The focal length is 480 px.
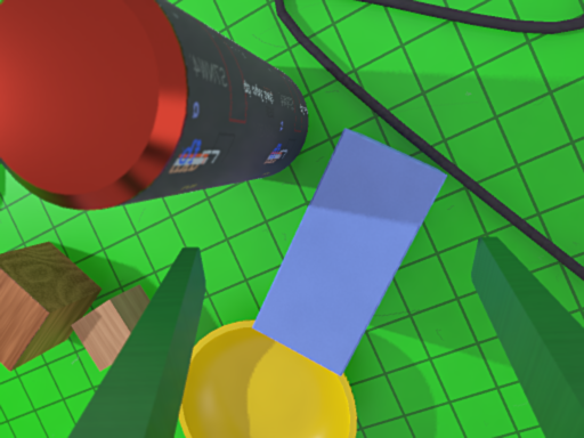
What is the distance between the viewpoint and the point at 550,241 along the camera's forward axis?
0.668ft

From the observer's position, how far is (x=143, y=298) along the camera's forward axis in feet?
0.831

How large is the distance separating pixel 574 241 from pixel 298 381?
0.466ft

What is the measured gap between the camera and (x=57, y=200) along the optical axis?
0.107 m

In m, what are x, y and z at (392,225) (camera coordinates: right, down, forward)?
(0.034, 0.002, 0.163)

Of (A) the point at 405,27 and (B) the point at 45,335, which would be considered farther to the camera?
(B) the point at 45,335

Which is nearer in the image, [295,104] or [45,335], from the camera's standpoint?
[295,104]

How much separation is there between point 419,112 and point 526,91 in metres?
0.044

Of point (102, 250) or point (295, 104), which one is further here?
point (102, 250)

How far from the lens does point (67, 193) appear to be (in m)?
0.104

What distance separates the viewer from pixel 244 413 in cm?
24.9

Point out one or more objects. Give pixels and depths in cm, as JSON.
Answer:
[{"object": "block", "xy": [347, 249], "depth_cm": 16.8}, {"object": "cube", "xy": [39, 301], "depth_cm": 22.6}, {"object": "can", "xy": [136, 104], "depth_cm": 9.7}, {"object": "bowl", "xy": [261, 390], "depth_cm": 24.5}]

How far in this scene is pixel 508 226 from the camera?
0.688 ft

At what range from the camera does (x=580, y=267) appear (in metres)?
0.201

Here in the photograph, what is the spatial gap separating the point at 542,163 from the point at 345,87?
3.59 inches

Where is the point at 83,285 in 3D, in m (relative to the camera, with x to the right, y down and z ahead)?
(-0.111, 0.036, 0.255)

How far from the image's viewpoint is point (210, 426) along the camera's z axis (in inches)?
9.65

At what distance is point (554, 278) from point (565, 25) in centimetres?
10.5
